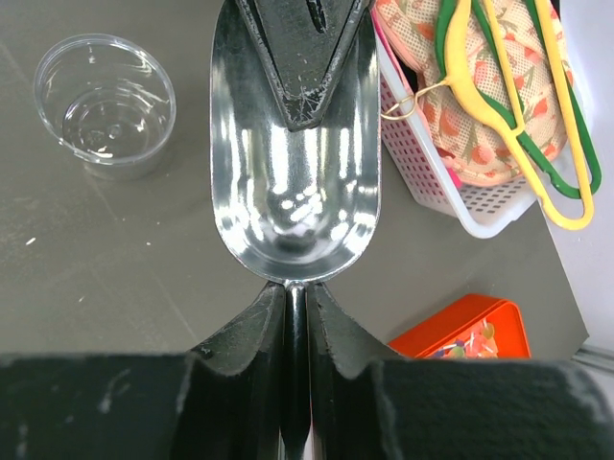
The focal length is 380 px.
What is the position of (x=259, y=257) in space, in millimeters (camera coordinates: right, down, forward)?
(-16, 8, 128)

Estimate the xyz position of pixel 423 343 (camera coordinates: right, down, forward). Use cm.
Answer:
(13.5, 12.8, 43.3)

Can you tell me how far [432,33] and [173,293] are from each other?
0.356m

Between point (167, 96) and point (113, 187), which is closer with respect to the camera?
point (167, 96)

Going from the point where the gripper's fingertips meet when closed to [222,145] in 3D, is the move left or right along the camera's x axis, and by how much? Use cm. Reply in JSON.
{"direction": "left", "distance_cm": 2.5}

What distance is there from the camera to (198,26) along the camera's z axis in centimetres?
36.3

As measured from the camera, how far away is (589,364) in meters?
0.633

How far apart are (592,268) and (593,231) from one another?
70mm

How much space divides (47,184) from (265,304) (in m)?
0.295

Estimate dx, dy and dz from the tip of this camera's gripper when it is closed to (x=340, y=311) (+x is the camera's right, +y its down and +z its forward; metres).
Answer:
(0.013, 0.001, -0.046)

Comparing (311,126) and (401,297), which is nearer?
(311,126)

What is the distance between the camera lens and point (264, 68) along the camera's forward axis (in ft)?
0.411

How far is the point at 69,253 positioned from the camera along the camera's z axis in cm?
31.8

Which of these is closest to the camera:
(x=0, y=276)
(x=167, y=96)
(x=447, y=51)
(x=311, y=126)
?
(x=311, y=126)

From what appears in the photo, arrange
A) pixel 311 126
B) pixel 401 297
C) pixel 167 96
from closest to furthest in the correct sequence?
pixel 311 126 < pixel 167 96 < pixel 401 297

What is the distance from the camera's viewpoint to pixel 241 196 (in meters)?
0.129

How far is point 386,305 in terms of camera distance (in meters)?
0.459

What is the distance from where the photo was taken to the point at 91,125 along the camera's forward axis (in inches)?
12.76

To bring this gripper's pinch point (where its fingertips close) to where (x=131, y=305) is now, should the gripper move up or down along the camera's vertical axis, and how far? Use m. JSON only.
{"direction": "down", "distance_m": 0.045}

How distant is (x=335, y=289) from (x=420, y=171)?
0.161m

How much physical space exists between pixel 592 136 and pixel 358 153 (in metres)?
0.499

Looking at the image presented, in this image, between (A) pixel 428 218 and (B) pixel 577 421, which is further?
(A) pixel 428 218

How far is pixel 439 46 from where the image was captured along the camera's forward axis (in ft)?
1.147

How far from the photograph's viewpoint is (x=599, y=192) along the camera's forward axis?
50.6 centimetres

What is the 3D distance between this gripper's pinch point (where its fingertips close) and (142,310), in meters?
0.249

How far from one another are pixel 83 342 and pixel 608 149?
625 millimetres

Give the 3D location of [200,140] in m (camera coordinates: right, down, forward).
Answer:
(-0.103, -0.090, 0.365)
